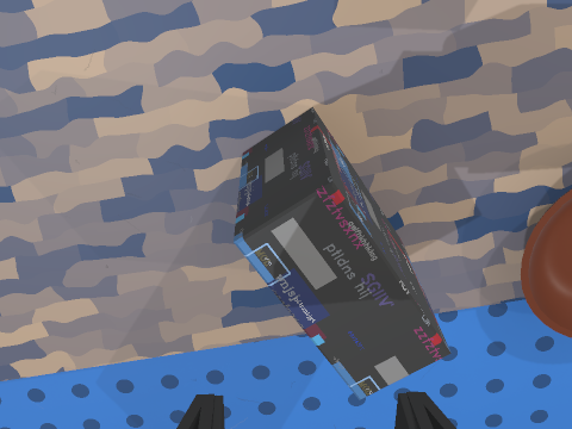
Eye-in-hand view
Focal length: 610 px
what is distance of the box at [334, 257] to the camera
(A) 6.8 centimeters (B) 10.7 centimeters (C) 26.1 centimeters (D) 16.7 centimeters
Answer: D
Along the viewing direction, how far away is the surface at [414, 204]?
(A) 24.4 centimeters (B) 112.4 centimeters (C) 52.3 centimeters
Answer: A
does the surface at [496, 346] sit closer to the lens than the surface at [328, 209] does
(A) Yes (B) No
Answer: B
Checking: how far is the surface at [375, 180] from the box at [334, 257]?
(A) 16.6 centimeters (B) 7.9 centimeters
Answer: B
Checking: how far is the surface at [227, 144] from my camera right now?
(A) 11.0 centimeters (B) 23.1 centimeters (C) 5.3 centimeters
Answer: B
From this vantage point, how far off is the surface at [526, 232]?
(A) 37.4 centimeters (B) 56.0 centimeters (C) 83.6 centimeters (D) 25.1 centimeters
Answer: D
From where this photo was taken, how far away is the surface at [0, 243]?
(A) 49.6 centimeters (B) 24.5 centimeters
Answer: B
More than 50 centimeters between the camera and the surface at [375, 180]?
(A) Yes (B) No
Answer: B
